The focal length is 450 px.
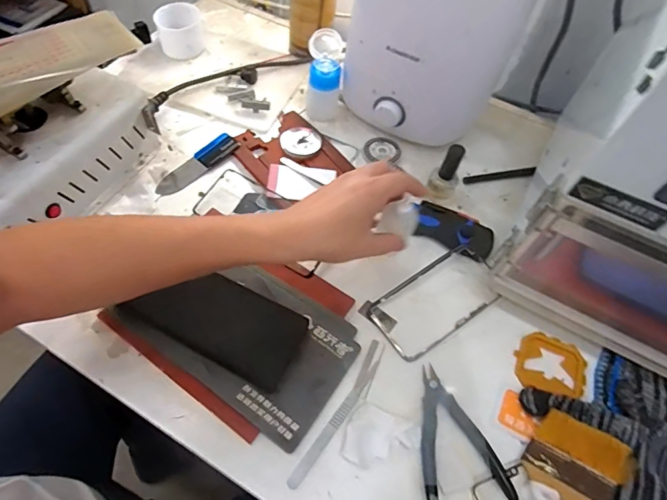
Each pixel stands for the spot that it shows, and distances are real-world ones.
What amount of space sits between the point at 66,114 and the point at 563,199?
489mm

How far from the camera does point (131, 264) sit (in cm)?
32.9

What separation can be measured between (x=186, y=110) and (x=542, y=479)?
577 millimetres

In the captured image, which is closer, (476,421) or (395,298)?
(476,421)

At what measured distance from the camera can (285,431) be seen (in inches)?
15.13

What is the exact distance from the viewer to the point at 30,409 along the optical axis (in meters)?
0.569

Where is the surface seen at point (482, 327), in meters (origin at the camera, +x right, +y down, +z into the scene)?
(0.148, 0.078, 0.464)

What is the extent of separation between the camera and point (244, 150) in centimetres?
56.0

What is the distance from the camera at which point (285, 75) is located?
65.3 centimetres

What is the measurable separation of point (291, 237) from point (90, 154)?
0.862ft

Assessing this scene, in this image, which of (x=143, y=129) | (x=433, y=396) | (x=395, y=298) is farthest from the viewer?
(x=143, y=129)

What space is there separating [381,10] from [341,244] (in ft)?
0.898

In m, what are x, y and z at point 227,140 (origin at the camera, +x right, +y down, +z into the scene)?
(-0.136, -0.140, 0.562)

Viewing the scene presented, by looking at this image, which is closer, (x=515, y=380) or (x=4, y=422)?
(x=515, y=380)

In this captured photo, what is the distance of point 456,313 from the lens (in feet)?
1.538

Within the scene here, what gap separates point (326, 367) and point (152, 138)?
0.356m

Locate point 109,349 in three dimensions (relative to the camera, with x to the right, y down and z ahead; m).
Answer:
(-0.216, 0.097, 0.413)

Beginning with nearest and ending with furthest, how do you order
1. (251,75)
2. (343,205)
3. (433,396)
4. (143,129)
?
(343,205) < (433,396) < (143,129) < (251,75)

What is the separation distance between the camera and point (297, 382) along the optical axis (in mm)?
403

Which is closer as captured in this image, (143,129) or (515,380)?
(515,380)

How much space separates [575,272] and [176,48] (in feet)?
1.953

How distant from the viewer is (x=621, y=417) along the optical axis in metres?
0.401

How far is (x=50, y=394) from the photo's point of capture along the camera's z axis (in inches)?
22.76
